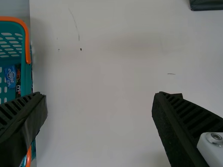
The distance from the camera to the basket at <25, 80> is 303 millimetres.
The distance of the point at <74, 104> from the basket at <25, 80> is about 121 millimetres.
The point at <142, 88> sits 390 millimetres from the camera.
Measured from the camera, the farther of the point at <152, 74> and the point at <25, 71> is the point at <152, 74>.
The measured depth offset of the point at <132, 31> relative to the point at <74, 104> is 60 millimetres.
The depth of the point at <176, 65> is 416 millimetres.
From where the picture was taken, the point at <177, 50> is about 426 millimetres away.
